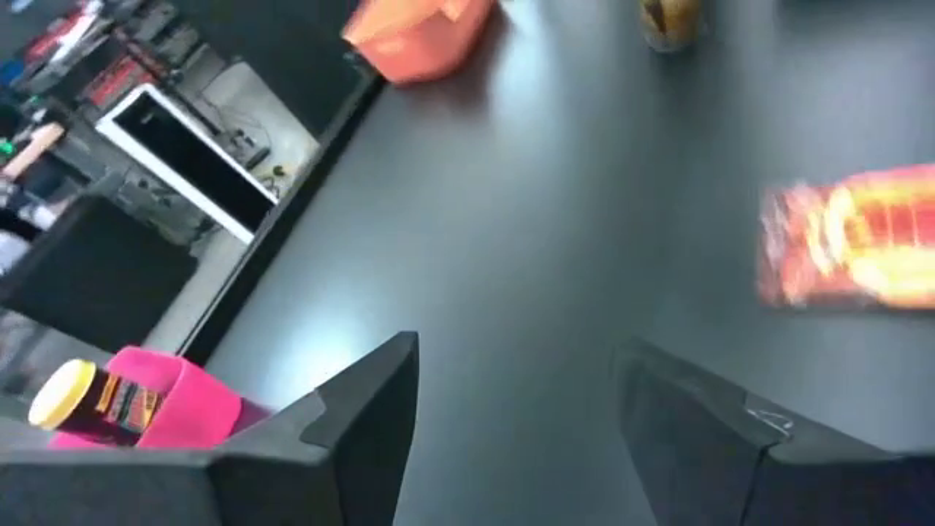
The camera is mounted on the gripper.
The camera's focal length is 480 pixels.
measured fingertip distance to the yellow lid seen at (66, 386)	399 millimetres.
